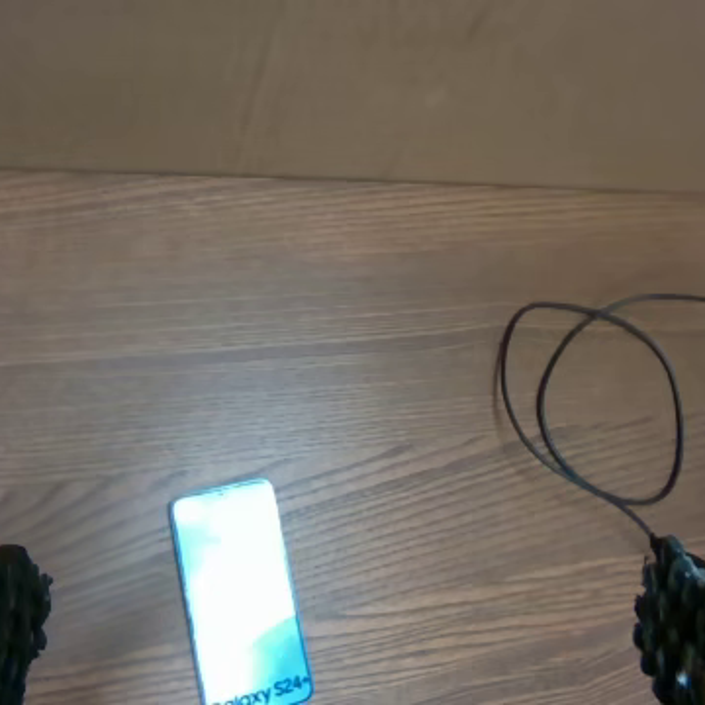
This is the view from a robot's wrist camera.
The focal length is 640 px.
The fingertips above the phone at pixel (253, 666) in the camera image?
Yes.
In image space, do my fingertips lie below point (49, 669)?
No.
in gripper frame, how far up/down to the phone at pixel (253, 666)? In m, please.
It's 0.317 m down.
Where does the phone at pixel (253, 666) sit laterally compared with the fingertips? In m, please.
0.066 m to the left or so.
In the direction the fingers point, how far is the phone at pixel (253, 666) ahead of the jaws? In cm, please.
About 22.9 cm, forward only.
